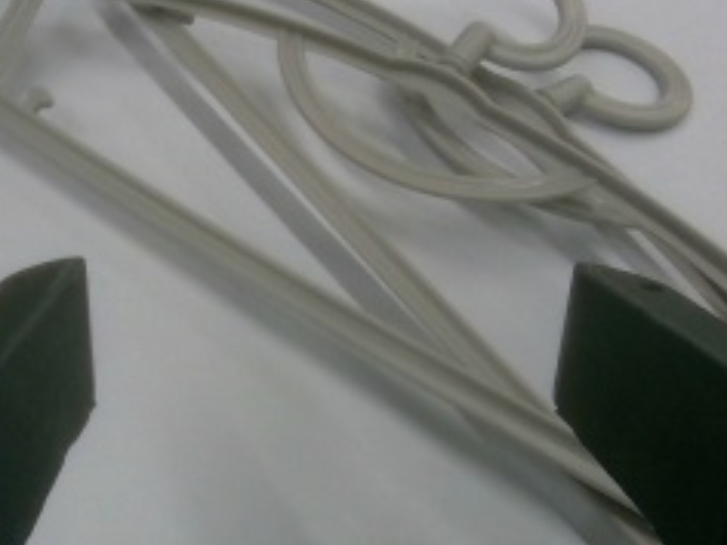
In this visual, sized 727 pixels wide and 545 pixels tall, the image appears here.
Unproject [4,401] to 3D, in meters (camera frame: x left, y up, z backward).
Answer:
(0.038, -0.014, -0.067)

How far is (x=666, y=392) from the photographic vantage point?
0.278 feet

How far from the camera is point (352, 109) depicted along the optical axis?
10.42 inches

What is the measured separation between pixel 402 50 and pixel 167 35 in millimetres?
96

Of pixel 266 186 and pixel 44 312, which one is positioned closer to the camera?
pixel 44 312

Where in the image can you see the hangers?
(291,192)

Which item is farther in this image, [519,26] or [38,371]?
[519,26]

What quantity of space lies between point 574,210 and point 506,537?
4.37 inches

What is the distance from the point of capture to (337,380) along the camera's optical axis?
197 millimetres

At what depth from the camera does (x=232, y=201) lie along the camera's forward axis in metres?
0.228

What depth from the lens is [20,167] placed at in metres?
0.221

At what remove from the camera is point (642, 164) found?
0.272m

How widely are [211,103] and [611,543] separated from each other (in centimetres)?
19.6

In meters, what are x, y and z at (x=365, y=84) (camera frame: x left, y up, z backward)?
(0.000, 0.077, -0.273)

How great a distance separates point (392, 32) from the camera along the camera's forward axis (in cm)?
28.5

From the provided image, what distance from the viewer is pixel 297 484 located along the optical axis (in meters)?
0.178

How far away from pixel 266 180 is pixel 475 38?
0.093m

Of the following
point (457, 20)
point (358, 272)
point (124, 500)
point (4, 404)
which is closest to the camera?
point (4, 404)
